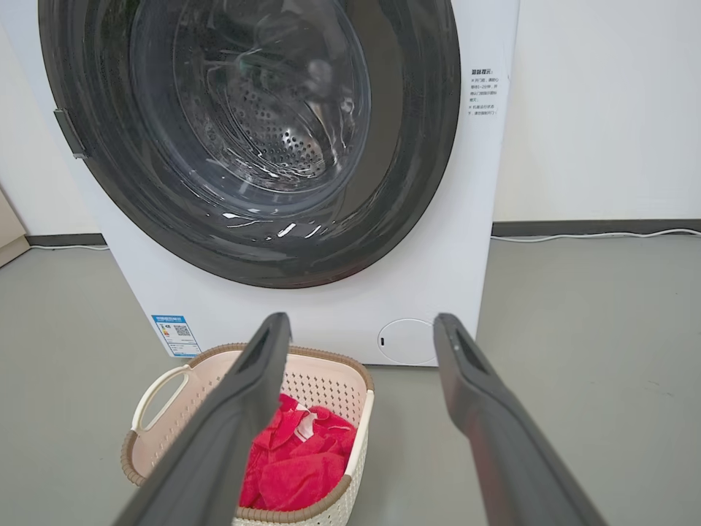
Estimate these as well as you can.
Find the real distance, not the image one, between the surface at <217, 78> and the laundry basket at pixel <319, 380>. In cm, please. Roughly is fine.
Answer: roughly 43 centimeters
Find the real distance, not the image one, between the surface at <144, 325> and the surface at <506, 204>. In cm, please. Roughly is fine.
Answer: roughly 98 centimeters
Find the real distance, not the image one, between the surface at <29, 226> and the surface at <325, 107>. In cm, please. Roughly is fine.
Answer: roughly 134 centimeters
